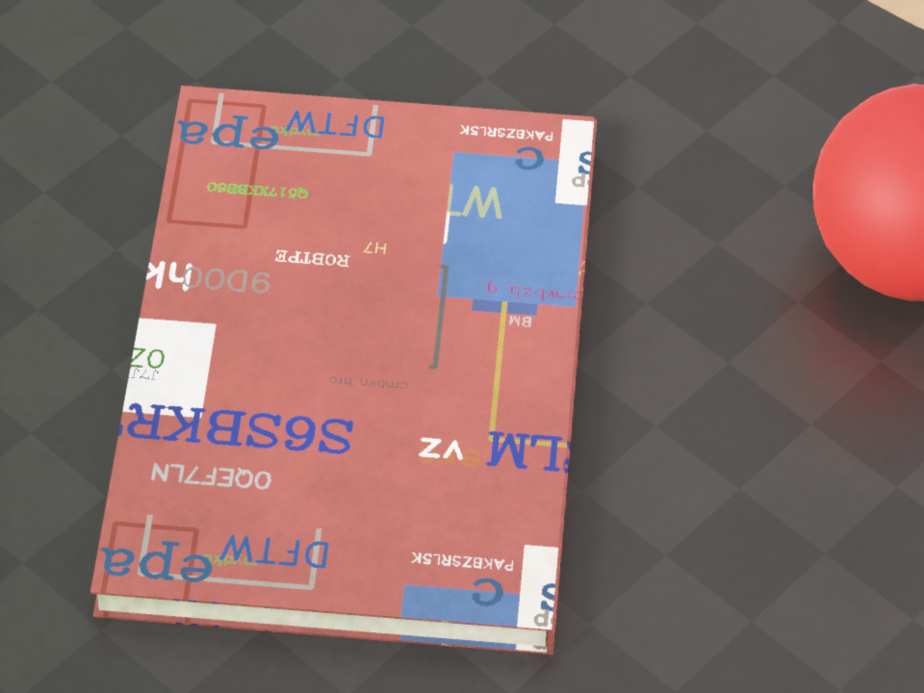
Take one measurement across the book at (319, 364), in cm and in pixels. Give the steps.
Real span ≈ 13.8 cm
Endpoints: (133, 349), (575, 386)
Apparent span = √((575 − 133)² + (386 − 349)²) = 444 px
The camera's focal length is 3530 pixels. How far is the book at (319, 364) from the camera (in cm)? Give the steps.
Distance from the camera = focal length × real span / apparent span = 3530 × 13.8 / 444 = 109.7 cm
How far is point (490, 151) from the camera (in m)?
1.149
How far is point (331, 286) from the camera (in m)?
1.113
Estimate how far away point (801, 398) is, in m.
1.107
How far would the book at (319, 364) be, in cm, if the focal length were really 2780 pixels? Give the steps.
Distance from the camera = focal length × real span / apparent span = 2780 × 13.8 / 444 = 86.4 cm
